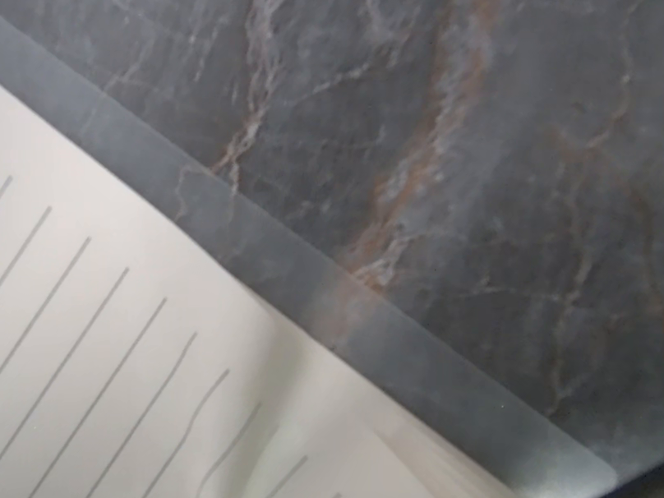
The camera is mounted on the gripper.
Prompt: Is the camera more than 10 inches away from point (325, 224)? Answer in JSON.
Response: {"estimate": false}

Prompt: Tell me the distance from the viewpoint to point (262, 229). Use inches. Answer in JSON.
Response: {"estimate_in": 3.9}

Prompt: Point (241, 370) — depth? Use inches. Answer in JSON.
Response: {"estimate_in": 3.8}

